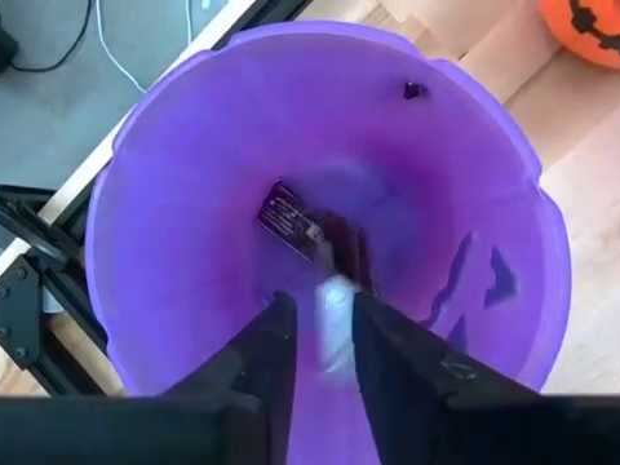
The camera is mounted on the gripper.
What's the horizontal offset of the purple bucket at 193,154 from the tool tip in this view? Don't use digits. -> Left: five centimetres
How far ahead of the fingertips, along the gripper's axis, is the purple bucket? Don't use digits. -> Ten centimetres
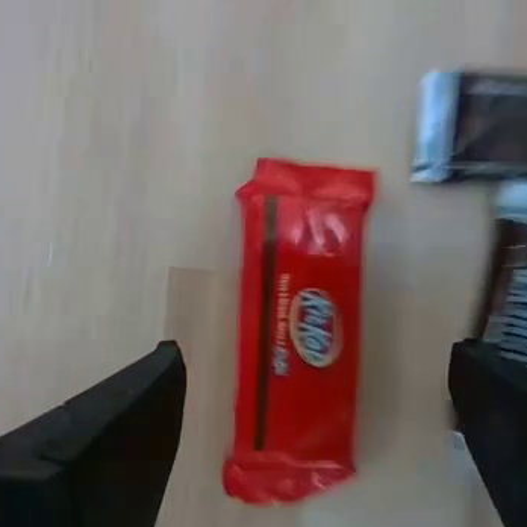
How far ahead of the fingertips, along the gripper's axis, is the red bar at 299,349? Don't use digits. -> Two centimetres
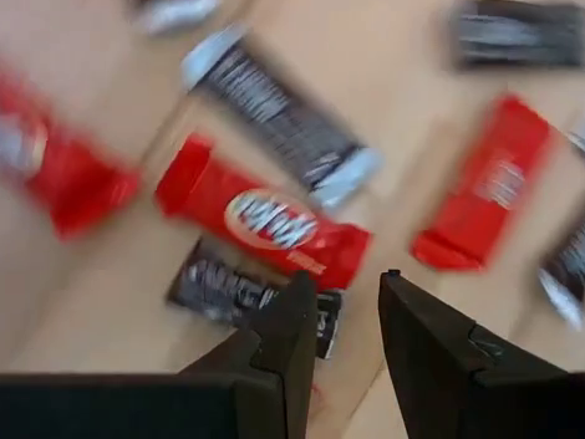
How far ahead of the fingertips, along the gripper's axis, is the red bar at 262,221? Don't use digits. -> Six centimetres
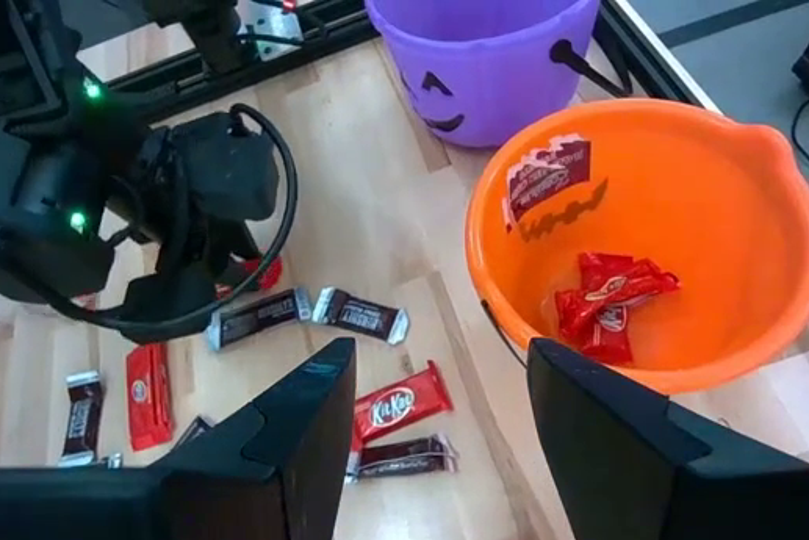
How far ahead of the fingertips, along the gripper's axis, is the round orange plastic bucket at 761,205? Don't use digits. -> Seventeen centimetres
